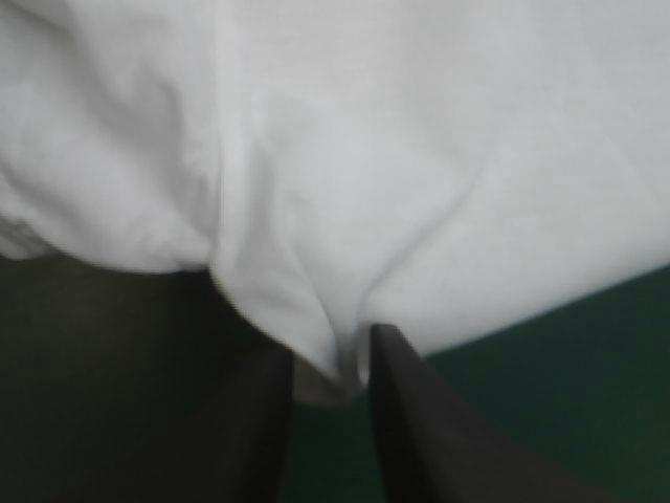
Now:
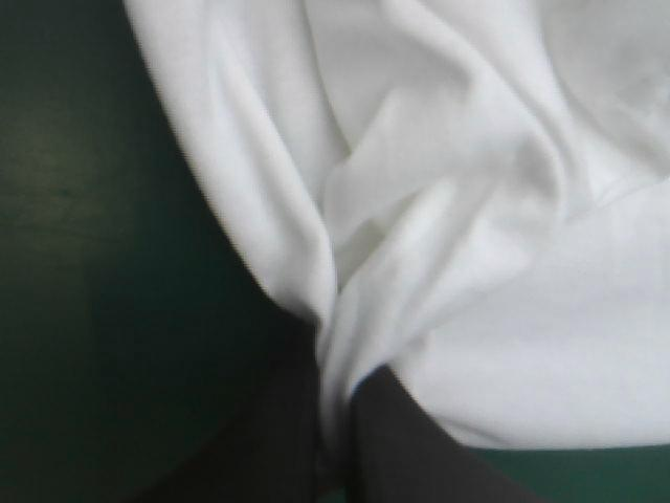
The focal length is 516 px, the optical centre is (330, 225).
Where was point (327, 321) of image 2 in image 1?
moved
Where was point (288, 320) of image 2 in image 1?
moved
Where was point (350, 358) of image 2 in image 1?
moved
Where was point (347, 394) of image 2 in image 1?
on the gripper
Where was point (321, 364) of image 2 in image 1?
on the gripper
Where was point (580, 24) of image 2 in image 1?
out of view
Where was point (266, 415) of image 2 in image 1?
on the gripper
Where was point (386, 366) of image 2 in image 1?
on the gripper
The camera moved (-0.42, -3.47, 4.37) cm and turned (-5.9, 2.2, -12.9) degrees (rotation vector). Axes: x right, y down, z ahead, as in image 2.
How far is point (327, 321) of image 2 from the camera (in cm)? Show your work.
Same point in image 1: it moved, so can't triangulate
Depth ≈ 10.7 cm
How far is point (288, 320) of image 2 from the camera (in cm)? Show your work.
Same point in image 1: it moved, so can't triangulate
Depth ≈ 11.5 cm
